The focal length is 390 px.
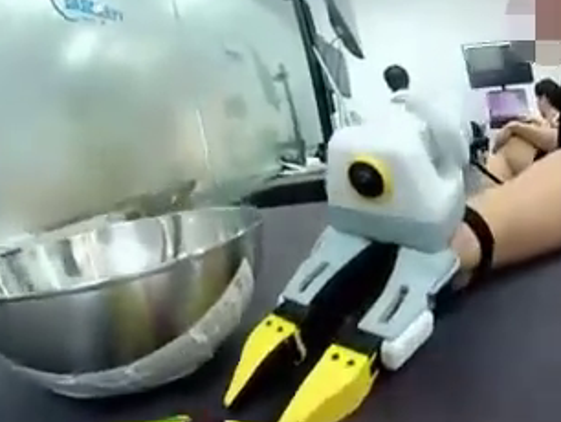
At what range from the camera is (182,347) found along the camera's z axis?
0.563 ft

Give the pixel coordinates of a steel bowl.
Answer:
(114, 283)

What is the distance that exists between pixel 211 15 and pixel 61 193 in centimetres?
100.4

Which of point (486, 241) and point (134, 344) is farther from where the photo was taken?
point (486, 241)

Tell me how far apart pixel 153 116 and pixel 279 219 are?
1.587 feet

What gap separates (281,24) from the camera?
2277 mm

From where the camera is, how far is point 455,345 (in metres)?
0.221

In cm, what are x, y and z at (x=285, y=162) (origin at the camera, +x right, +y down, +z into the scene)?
(2.8, -25.1, 200.7)

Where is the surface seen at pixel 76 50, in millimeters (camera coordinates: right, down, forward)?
(-412, -361, 698)

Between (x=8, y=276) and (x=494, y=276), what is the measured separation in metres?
0.402

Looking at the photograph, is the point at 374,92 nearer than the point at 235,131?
No

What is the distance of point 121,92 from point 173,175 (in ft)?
0.936

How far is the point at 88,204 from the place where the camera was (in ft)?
2.404

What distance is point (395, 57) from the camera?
331.9 centimetres

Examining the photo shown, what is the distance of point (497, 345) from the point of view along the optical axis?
0.687 ft

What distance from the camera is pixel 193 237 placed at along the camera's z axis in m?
0.303

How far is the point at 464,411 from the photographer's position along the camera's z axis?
160mm

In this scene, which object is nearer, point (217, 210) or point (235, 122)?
point (217, 210)
